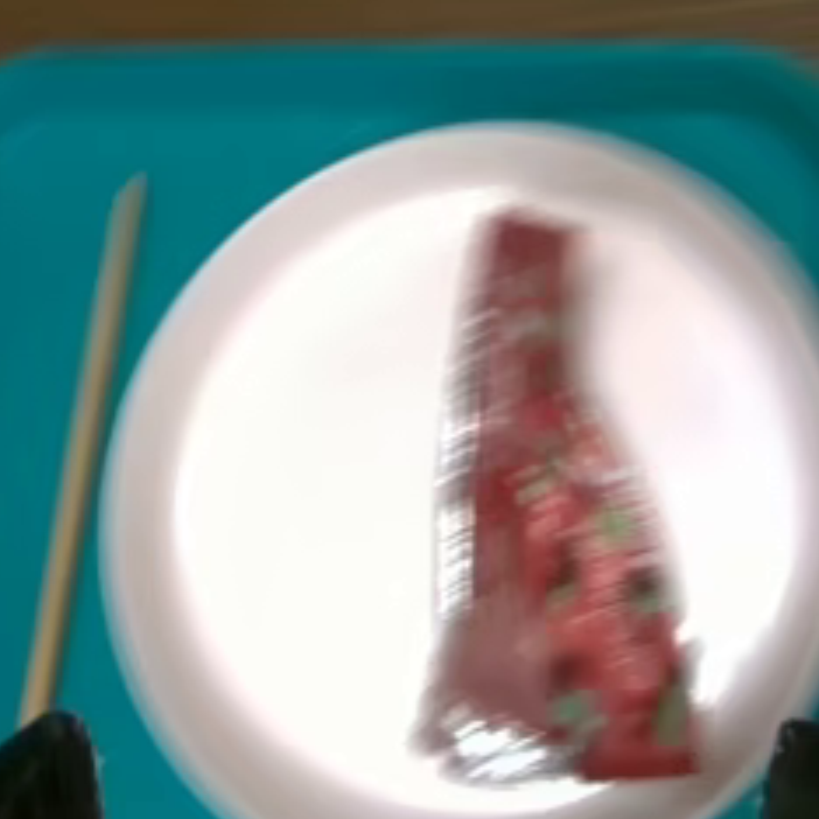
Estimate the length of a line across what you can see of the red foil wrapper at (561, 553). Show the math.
True size ≈ 12.8 cm
Opposite edges: (561, 225), (561, 775)
Size in the image = 775 − 225 = 550 px
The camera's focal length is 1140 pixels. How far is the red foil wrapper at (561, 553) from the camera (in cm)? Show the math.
Distance from the camera = focal length × true size / size in the image = 1140 × 12.8 / 550 = 26.5 cm
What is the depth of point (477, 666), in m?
0.265
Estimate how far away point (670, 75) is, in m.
0.296
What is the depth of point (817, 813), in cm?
8.2
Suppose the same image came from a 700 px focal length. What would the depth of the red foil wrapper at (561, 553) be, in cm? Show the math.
Distance from the camera = focal length × true size / size in the image = 700 × 12.8 / 550 = 16.3 cm
